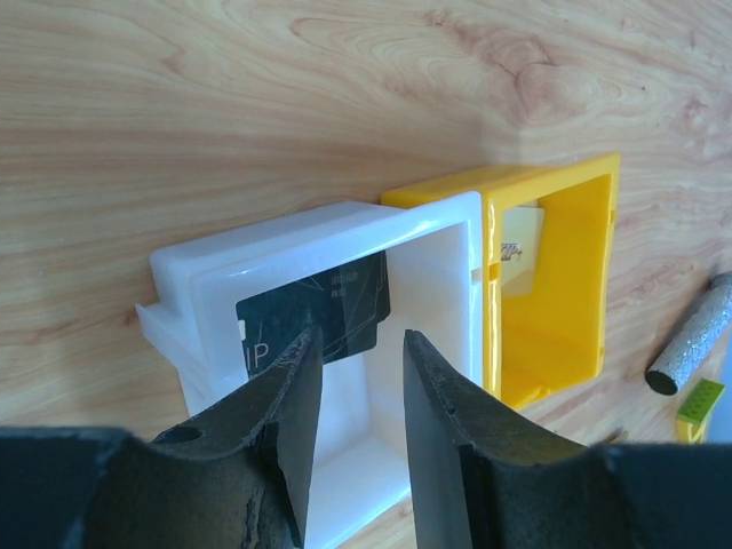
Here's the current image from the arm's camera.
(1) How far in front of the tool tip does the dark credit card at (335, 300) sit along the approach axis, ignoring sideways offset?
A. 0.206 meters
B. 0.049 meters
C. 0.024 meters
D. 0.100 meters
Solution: B
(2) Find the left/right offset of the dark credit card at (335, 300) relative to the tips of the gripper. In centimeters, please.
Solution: left by 1.2 centimeters
